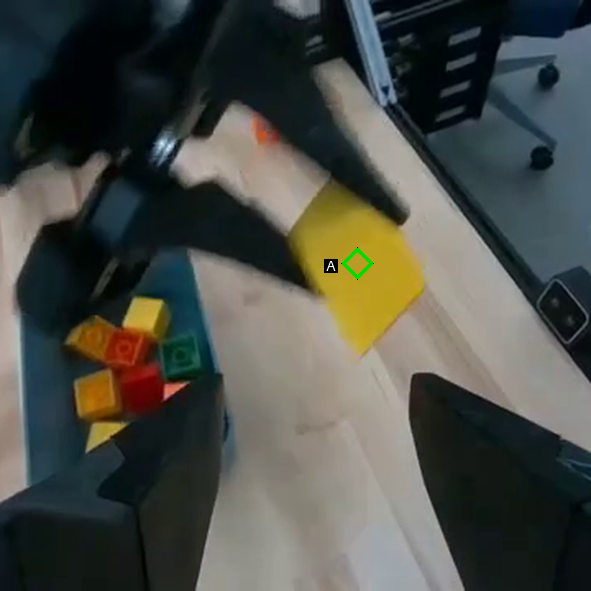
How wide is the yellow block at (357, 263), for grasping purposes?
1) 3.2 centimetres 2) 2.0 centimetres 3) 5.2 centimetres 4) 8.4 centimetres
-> 1)
